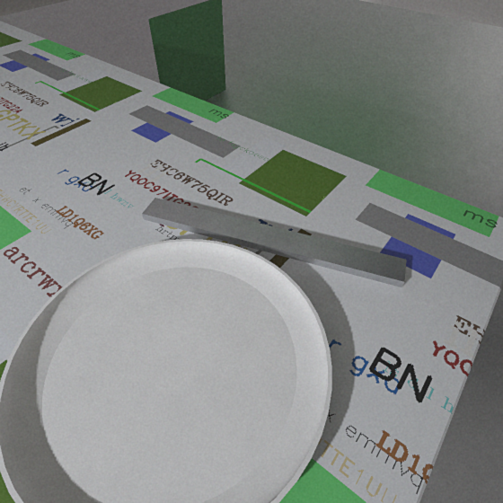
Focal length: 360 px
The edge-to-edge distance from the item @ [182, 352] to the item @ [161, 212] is 0.7 inches.
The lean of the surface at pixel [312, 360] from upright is 68 degrees.
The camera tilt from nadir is 42 degrees.
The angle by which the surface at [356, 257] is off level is 0 degrees.
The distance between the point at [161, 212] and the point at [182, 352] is 6.1 inches.
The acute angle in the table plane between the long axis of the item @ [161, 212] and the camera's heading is 71 degrees.
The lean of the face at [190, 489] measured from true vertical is 90 degrees.
